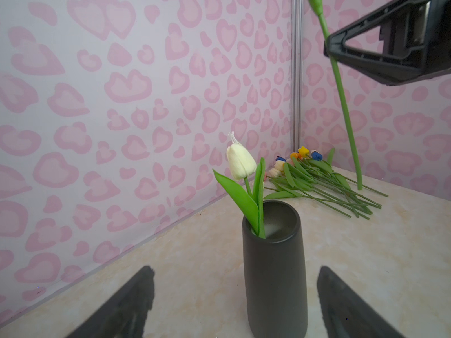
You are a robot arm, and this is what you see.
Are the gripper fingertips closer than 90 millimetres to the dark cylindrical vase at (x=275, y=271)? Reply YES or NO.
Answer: NO
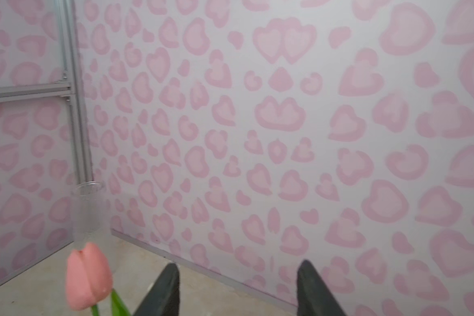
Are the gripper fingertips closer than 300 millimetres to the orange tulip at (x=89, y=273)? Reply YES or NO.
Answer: YES
